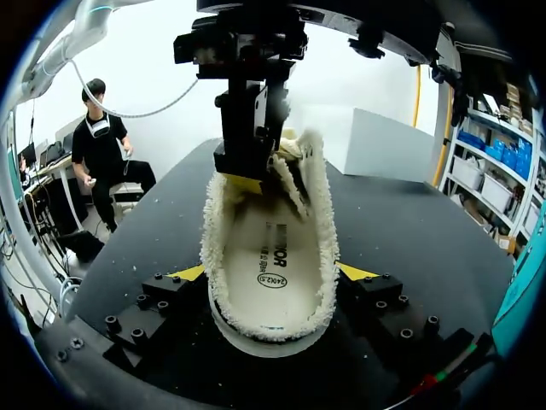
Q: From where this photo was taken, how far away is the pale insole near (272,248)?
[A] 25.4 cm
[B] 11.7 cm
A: B
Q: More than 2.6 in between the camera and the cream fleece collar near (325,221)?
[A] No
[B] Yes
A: B
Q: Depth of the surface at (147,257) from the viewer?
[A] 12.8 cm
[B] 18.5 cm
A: A
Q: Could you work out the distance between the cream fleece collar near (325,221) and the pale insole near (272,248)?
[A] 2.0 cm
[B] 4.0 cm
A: B
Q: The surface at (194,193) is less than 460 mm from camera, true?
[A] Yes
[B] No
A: A
